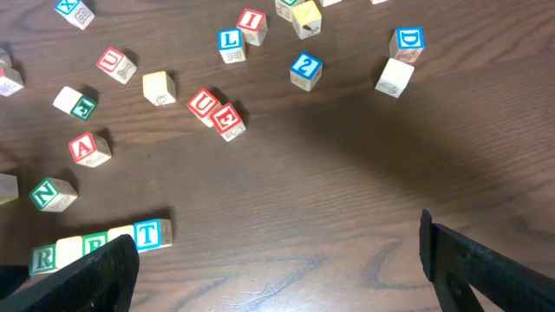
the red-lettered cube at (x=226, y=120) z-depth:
33.0 cm
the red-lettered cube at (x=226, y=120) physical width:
2.9 cm
